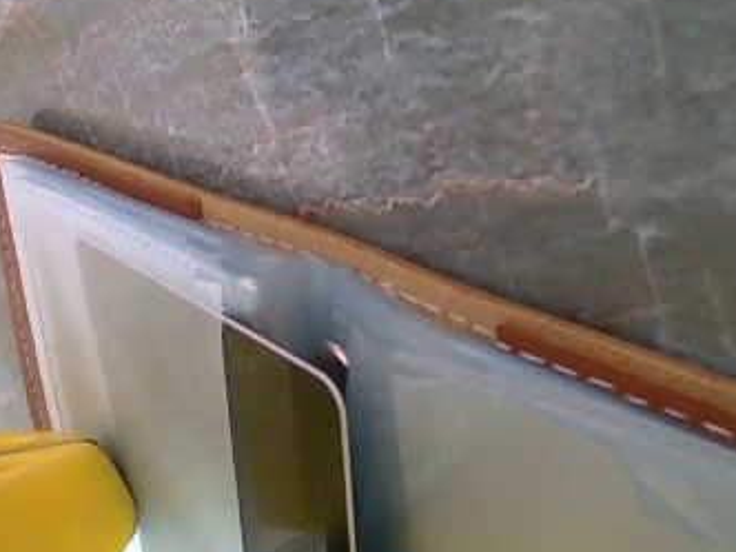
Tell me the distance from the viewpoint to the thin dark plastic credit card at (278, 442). Depth: 9 centimetres.
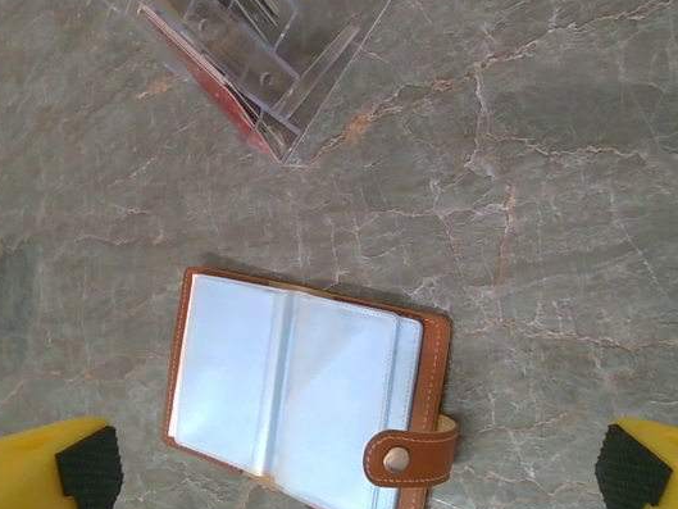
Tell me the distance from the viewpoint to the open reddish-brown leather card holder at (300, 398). Depth: 24 centimetres.
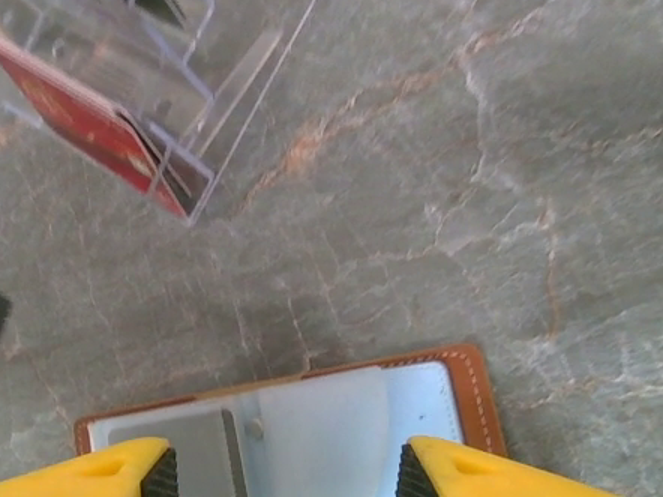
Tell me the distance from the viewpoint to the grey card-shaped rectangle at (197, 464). Depth: 20 centimetres.
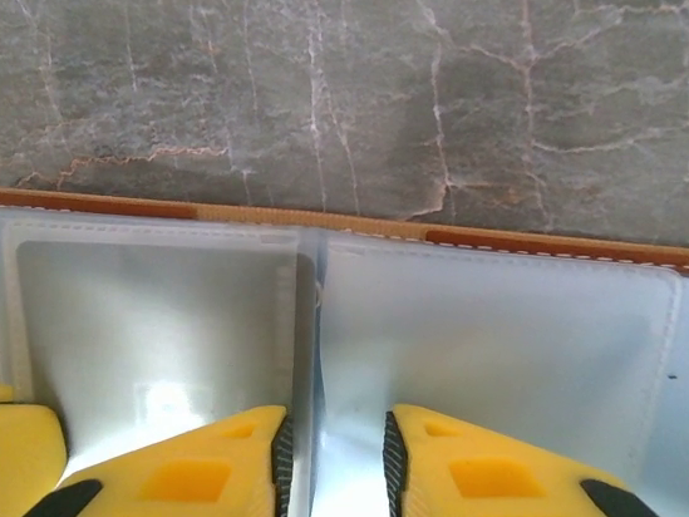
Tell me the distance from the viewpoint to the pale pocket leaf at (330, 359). Depth: 9 centimetres.
